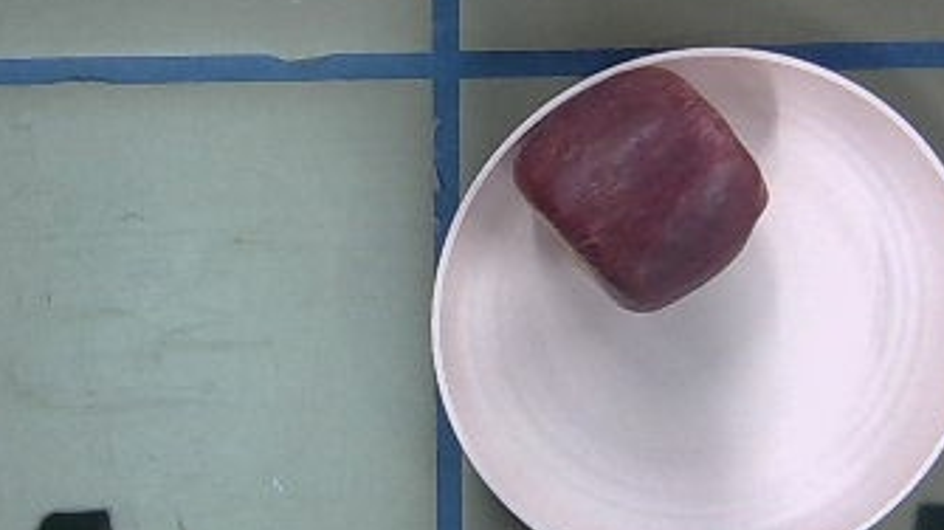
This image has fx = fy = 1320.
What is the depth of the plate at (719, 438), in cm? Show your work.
True span ≈ 19.7 cm
Edge pixels: (513, 510), (904, 120)
Span in the image = √((904 - 513)² + (510 - 120)²) = 552 px
Distance = focal length · true span / span in the image = 1320 · 19.7 / 552 = 47.1 cm
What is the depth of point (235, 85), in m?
0.482
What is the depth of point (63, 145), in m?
0.486
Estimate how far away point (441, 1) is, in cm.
47.6
